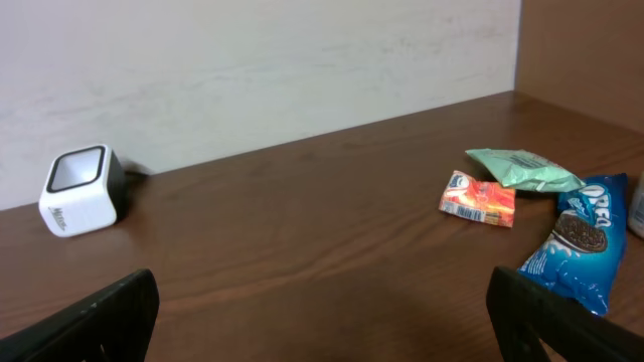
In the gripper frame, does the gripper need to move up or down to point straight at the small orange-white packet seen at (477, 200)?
Down.

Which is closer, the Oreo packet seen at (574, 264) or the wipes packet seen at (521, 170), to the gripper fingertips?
The Oreo packet.

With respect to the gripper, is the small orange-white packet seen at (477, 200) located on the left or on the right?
Right.

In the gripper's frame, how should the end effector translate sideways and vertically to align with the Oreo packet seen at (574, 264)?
Right by 206mm, down by 101mm.

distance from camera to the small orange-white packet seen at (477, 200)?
353mm.

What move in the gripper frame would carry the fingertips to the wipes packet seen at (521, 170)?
Right by 220mm, down by 67mm, forward by 258mm.

